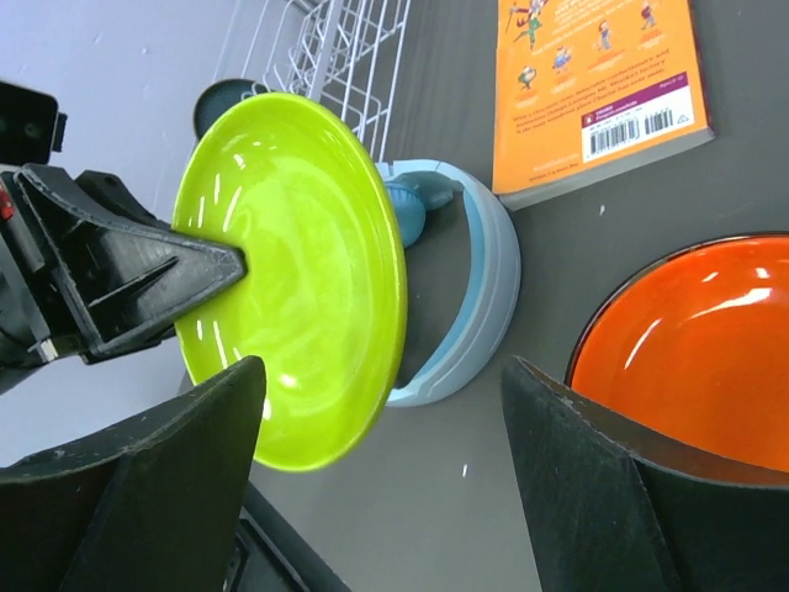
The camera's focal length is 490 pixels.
(1) Does the orange plate located at (683, 352) lie on the left-hand or right-hand side of the gripper? Use a full sentence.
Solution: In this image, the orange plate located at (683, 352) sits on the gripper's right.
(2) Estimate how far the yellow-green plate located at (280, 184) sits to the left or right of the gripper tips. Use a full sentence.
Solution: To be in line with the yellow-green plate located at (280, 184), the fingertips should slide 4.4 cm left.
(3) What's the distance from my viewpoint to the orange plate located at (683, 352)? Use a full sentence.
Solution: Judging by eye, the orange plate located at (683, 352) is 22.9 cm from the camera.
(4) I need the approach-axis distance from the fingertips to the yellow-green plate located at (280, 184). Use a full sentence.
Solution: Projected onto the approach axis, the distance from the fingertips to the yellow-green plate located at (280, 184) comes to 8.9 cm.
